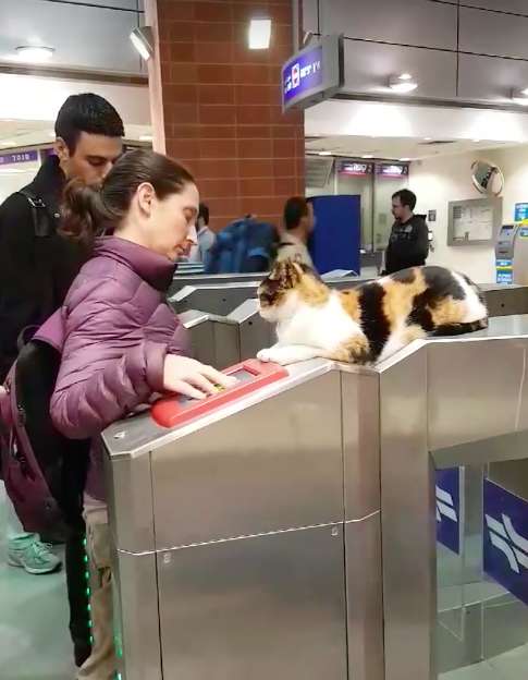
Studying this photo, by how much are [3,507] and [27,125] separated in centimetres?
434

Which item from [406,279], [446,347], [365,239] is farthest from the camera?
[365,239]

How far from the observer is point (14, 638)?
1.96 m

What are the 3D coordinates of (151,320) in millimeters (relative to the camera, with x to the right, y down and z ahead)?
(-175, -30, 1048)

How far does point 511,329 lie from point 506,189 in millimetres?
8993

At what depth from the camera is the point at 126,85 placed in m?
5.59

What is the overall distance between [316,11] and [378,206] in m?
4.55

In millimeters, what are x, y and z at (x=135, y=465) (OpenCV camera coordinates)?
(-157, 154, 823)

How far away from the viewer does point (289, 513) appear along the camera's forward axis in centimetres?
89

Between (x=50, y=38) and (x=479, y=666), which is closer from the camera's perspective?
(x=479, y=666)

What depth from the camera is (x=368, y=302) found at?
1183 mm

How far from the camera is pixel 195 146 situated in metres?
4.52

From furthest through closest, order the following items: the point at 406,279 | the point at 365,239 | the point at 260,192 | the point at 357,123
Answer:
the point at 365,239
the point at 357,123
the point at 260,192
the point at 406,279

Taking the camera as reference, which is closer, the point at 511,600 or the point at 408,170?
the point at 511,600

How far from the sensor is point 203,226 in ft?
13.9

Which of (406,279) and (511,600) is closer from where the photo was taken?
(406,279)

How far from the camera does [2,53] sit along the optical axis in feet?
16.3

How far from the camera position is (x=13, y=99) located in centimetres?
519

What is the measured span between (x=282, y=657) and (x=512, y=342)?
0.54 m

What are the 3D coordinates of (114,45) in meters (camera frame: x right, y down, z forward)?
(-1.19, -2.34, 5.35)

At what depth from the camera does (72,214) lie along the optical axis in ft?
4.05

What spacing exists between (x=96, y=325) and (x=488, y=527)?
1.28m

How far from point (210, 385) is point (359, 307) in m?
0.36
